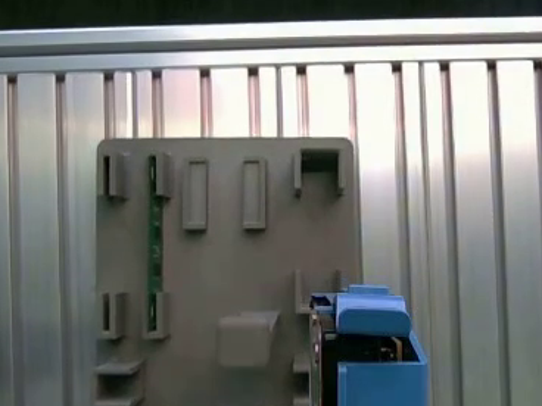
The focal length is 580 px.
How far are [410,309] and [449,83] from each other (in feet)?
0.63

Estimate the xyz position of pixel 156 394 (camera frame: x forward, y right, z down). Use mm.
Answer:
(461, -91, 153)

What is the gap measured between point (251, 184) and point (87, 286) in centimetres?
15.7

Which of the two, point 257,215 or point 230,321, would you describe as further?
point 257,215

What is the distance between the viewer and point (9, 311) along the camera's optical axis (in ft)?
1.59

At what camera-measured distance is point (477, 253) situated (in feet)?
1.53

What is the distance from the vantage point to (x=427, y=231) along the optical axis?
471 millimetres

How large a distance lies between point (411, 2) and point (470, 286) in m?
1.03

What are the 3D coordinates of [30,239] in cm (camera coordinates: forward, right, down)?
(49.0, -19.4, 3.0)

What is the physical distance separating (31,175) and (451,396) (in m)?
0.39

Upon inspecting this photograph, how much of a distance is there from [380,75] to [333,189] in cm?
10.3

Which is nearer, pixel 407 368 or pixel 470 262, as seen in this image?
pixel 407 368

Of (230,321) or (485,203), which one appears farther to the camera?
(485,203)

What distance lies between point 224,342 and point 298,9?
114.6 centimetres

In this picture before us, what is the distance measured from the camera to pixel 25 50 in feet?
1.67

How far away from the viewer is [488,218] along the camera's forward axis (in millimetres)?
468

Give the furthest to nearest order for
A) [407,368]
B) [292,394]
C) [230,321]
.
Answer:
[292,394], [230,321], [407,368]

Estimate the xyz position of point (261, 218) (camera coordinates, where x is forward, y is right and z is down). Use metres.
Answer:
(0.461, -0.007, 0.013)

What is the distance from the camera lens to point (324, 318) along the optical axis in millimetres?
138

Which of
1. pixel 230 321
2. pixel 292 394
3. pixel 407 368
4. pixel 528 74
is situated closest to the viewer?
pixel 407 368

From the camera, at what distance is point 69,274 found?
48.5 centimetres

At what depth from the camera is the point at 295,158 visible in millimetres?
462

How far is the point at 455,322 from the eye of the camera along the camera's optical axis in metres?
0.46
